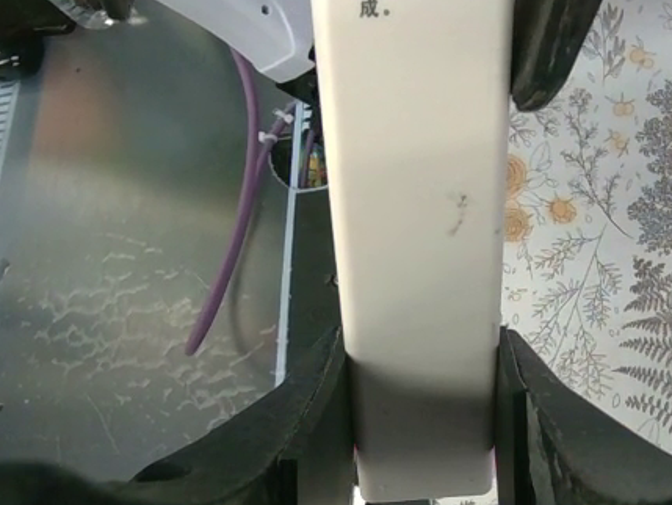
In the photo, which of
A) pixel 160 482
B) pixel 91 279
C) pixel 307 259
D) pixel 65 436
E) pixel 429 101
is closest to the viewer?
pixel 160 482

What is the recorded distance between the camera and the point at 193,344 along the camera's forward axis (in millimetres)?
570

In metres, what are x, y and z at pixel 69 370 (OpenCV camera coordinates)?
(-0.233, 0.105, 0.635)

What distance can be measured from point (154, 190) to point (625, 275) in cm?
43.0

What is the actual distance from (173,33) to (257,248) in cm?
27.0

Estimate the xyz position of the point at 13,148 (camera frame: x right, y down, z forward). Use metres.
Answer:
(-0.333, -0.109, 0.758)

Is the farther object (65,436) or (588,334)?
(65,436)

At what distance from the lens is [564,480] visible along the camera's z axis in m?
0.070

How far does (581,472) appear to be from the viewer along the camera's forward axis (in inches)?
2.62

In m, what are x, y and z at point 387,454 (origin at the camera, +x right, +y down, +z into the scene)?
(0.011, 0.041, 0.137)

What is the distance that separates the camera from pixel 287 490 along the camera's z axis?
8.0 centimetres

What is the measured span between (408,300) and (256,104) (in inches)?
20.84

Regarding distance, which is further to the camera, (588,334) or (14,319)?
(14,319)

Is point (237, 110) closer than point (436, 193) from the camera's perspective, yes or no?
No

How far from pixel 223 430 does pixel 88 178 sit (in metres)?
0.658

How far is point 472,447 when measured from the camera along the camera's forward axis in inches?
5.34

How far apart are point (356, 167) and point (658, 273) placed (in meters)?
0.411

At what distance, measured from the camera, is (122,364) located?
613mm

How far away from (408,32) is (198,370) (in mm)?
514

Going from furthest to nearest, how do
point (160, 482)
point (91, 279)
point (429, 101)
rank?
point (91, 279)
point (429, 101)
point (160, 482)

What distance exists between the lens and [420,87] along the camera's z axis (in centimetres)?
9.9

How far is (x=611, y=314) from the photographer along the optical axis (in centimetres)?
45.6

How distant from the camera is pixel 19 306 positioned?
684 millimetres
